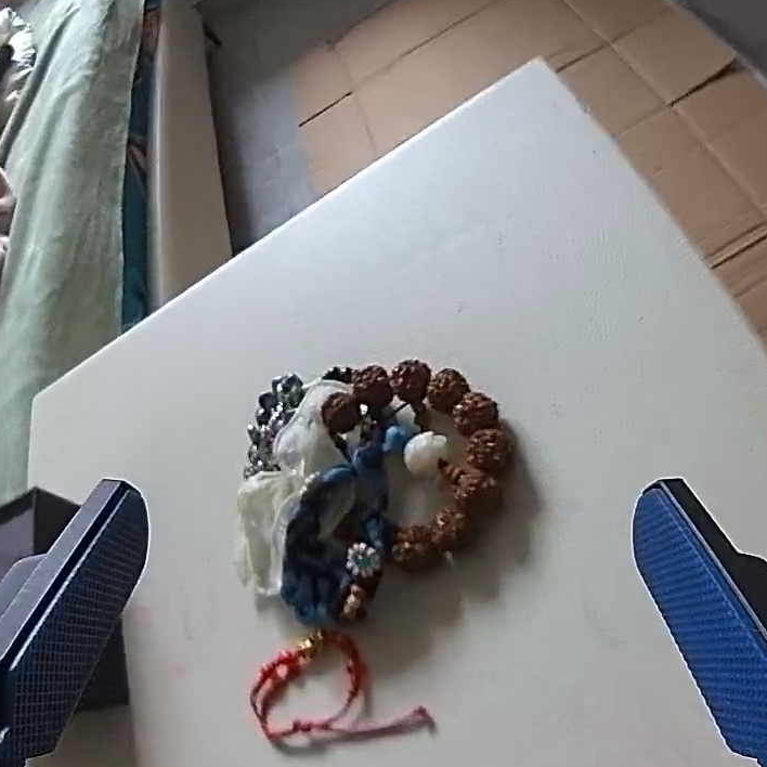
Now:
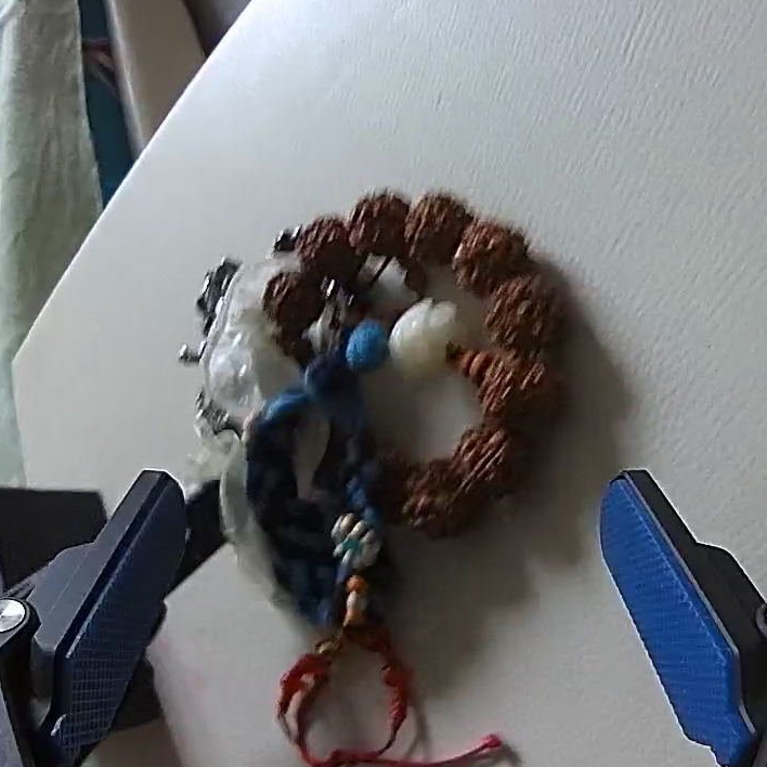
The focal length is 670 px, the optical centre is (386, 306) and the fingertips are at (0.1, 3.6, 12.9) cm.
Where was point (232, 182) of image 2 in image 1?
[291, 321]
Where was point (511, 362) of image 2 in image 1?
[477, 474]
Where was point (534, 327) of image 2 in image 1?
[495, 457]
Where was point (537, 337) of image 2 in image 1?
[496, 463]
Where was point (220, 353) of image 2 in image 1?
[287, 434]
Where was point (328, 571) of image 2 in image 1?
[327, 583]
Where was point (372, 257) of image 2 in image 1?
[396, 398]
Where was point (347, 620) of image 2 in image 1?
[343, 614]
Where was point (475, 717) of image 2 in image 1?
[408, 697]
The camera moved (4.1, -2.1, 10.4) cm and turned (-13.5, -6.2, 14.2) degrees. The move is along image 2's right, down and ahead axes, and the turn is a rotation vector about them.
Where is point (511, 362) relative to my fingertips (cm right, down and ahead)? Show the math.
Same point in image 1: (477, 474)
Lens distortion: small
With the camera's turn undone = (477, 474) rotated by (13.5, 6.2, -14.2) degrees = (568, 280)
Shift in y = 280 - 362 = -82 px
Pixels from centre = 280 - 306 = -26 px
Depth = (focal length · move down - pixels from centre · move ahead) / shift = (670 · (-2.1) - (-26) · 10.4) / (-82) = (-1407 - (-270.4)) / (-82) = -1136.6 / (-82) = 13.9 cm
Right of the camera = (x - centre x) · depth / focal length = (511 - 386) · 13.9 / 670 = 2.6 cm
Down from the camera = (y - centre y) · depth / focal length = (362 - 306) · 13.9 / 670 = 1.2 cm
From the fingertips = (right, down, depth) - fingertips = (2.6, 1.2, 13.9) - (0.1, 3.6, 12.9) = (2.5, -2.4, 1.0) cm
Would the fingertips close on that exact spot? no
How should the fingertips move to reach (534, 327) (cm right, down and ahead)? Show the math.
Same point in image 1: (495, 457)
Lens distortion: small
With the camera's turn undone = (495, 457) rotated by (13.5, 6.2, -14.2) degrees = (582, 260)
Shift in y = 260 - 327 = -67 px
Pixels from centre = 260 - 306 = -46 px
Depth = (focal length · move down - pixels from centre · move ahead) / shift = (670 · (-2.1) - (-46) · 10.4) / (-67) = (-1407 - (-478.4)) / (-67) = -928.6 / (-67) = 13.9 cm
Right of the camera = (x - centre x) · depth / focal length = (534 - 386) · 13.9 / 670 = 3.1 cm
Down from the camera = (y - centre y) · depth / focal length = (327 - 306) · 13.9 / 670 = 0.4 cm
From the fingertips = (right, down, depth) - fingertips = (3.1, 0.4, 13.9) - (0.1, 3.6, 12.9) = (3.0, -3.2, 1.0) cm
Would the fingertips close on that exact spot? no
